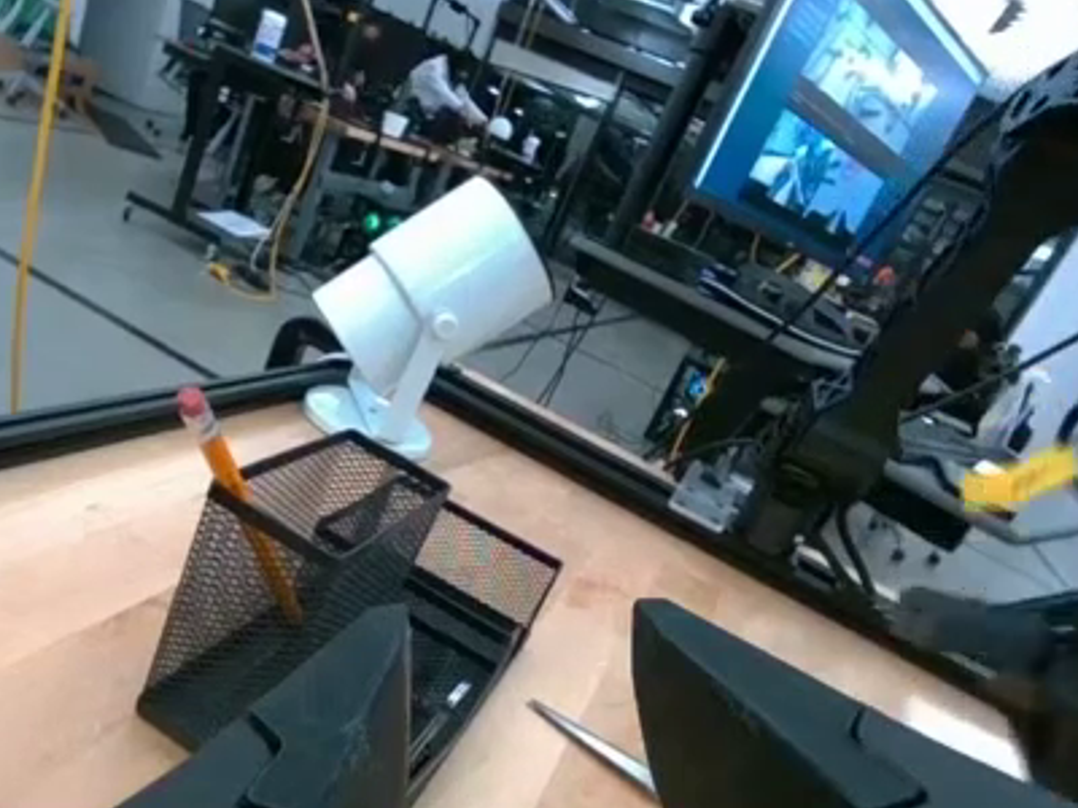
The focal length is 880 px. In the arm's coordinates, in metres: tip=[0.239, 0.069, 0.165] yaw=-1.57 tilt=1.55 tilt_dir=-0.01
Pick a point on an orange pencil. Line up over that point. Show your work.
Orange pencil: at (238, 486)
Spot straight below the gripper: below the image
Error right in the image ≈ -0.051 m
Error up in the image ≈ 0.174 m
Image right, in the arm's axes = (cos(yaw), sin(yaw)) = (cos(-1.57), sin(-1.57)) = (0.001, -1.000)
Image up, in the arm's axes = (-sin(yaw), cos(yaw)) = (1.000, 0.001)
Move = error right × image right + error up × image up = -0.051 × (0.001, -1.000) + 0.174 × (1.000, 0.001) = (0.174, 0.051) m
Target = tip + move = (0.239, 0.069) + (0.174, 0.051) = (0.413, 0.120) m
Distance to move = √(0.174² + 0.051²) = 0.181 m
Lined up to begin with (within 0.02 m)? 0.181 ≥ 0.02, so no
